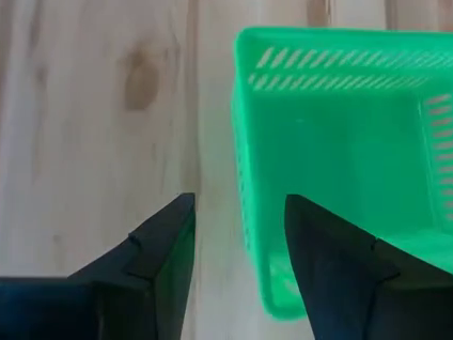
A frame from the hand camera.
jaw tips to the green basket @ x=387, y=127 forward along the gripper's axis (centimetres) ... 11.0
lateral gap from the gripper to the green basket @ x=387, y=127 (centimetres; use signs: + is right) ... +9.6
